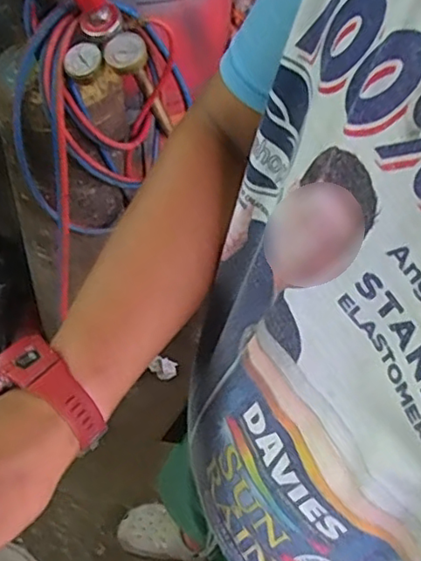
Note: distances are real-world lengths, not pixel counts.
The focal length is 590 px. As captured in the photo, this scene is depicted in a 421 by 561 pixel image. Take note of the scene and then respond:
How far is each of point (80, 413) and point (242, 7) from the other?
159.5cm

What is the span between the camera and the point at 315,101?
28.4 centimetres

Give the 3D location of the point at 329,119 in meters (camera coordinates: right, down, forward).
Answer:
(0.054, -0.073, 0.275)

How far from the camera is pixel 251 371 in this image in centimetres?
35.5

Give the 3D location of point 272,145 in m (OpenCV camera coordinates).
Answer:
(0.034, -0.073, 0.328)

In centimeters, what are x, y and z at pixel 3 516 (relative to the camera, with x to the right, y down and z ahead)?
(-10.5, 12.0, 29.4)

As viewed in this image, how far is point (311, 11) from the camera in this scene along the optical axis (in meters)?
0.287

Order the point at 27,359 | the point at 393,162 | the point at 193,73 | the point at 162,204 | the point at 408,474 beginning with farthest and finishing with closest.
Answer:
the point at 193,73, the point at 162,204, the point at 27,359, the point at 408,474, the point at 393,162

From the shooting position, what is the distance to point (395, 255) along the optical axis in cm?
25.8

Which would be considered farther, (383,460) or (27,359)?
(27,359)

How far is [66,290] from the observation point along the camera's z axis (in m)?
1.313

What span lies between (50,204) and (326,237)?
0.992 meters

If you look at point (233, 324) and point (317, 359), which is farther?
point (233, 324)

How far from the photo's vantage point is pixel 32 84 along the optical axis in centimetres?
105.9

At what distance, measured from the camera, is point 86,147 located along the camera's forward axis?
1155 mm

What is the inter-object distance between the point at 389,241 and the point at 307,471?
0.142m

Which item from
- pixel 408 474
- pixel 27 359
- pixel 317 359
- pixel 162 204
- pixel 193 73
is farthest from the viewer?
pixel 193 73

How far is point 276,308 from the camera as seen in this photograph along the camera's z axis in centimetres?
32.5

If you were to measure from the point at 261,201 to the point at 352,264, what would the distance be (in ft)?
0.287

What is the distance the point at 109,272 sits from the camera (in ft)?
1.269

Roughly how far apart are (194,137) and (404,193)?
0.179 metres

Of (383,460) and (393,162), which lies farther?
(383,460)

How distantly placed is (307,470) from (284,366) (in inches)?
2.32
